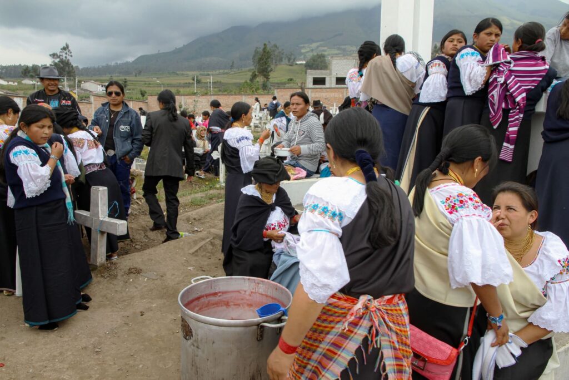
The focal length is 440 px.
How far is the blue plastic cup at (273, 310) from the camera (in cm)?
250.6
